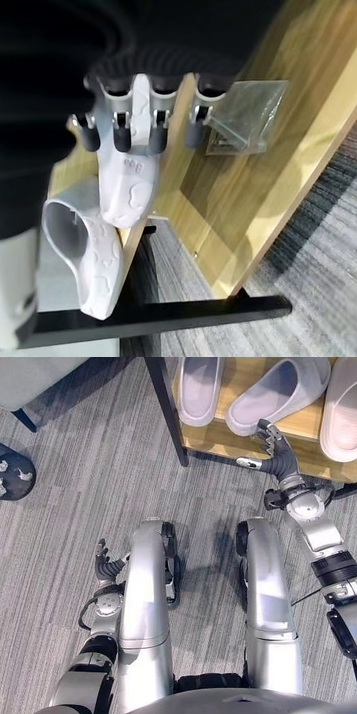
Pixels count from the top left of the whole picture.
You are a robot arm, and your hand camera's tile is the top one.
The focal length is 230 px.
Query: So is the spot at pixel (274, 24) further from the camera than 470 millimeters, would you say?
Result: no
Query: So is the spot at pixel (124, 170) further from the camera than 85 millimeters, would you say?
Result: yes
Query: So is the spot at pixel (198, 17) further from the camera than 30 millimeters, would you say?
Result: yes
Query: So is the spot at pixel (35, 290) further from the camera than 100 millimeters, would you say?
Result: no
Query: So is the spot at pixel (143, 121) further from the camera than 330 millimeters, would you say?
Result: no
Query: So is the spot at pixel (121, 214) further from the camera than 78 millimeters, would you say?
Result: yes
